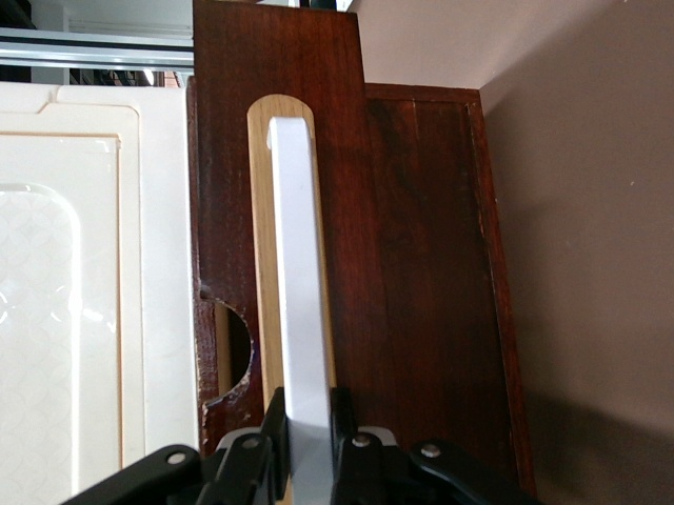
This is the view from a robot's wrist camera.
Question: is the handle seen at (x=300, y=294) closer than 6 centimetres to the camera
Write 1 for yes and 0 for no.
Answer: 0

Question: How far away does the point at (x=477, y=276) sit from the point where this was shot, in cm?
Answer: 28.1

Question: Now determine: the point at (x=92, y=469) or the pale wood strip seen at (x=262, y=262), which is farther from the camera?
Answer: point at (x=92, y=469)

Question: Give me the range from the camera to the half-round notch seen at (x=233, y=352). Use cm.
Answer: 24.3

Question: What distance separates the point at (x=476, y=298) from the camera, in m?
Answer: 0.279

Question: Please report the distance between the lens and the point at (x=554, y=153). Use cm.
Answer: 22.9

